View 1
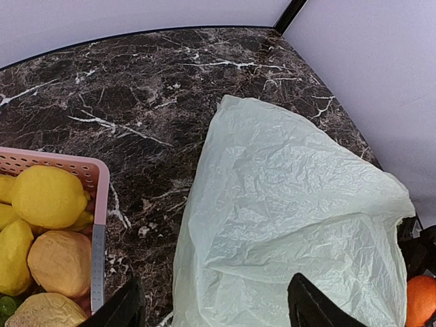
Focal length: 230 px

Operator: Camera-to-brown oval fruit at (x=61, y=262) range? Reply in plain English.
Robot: Around 0.168 m.
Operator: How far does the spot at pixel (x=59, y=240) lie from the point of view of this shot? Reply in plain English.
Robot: I'd estimate 0.181 m.
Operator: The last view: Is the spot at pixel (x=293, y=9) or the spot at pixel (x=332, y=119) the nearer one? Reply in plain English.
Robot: Closer: the spot at pixel (x=332, y=119)
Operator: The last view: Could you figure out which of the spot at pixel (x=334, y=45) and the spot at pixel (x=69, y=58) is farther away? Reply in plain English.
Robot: That's the spot at pixel (x=334, y=45).
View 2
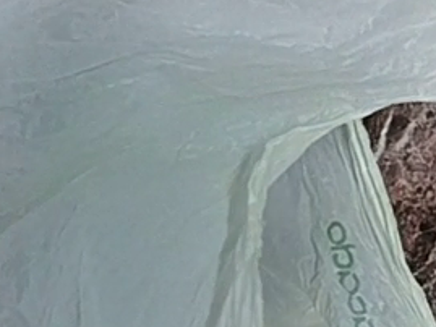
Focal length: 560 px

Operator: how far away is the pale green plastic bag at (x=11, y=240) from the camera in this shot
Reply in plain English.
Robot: Around 0.187 m.
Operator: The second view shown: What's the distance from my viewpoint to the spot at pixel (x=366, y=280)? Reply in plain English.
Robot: The depth is 0.209 m.
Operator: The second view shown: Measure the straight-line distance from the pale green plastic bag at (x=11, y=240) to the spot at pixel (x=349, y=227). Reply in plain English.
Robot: Approximately 0.129 m.
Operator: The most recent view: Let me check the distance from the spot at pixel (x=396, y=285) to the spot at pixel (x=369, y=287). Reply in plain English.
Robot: approx 0.011 m
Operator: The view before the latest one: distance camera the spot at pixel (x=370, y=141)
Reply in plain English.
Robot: 0.605 m or so.
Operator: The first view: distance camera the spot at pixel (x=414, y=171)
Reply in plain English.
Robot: It's roughly 0.509 m from the lens.
